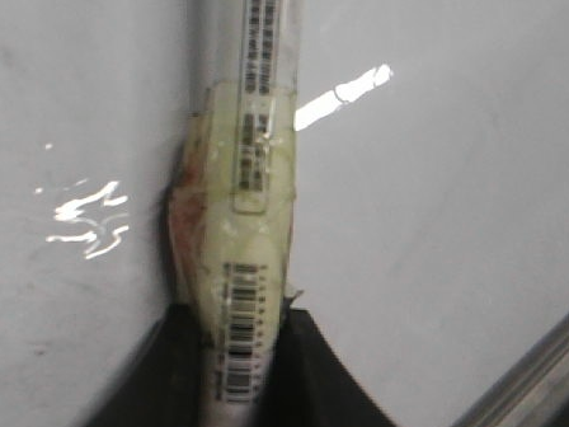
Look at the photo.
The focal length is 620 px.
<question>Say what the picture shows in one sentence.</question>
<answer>A blurry close-up shows a long, pale yellowish object with barcode-like black markings between dark gripper fingers, over a shiny pale grey surface.</answer>
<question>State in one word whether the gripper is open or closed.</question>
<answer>Closed</answer>
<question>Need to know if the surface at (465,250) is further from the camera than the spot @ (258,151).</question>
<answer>Yes.</answer>
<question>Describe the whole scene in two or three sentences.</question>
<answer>A long, pale object with a yellowish middle, a reddish patch on its left side and barcode-like black markings runs down the image. Dark gripper fingers sit on either side of its lower end. Behind it is a glossy pale grey surface with bright reflections, and a metallic-looking edge crosses the bottom right corner.</answer>
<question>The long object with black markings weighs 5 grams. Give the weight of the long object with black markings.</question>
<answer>5 grams</answer>
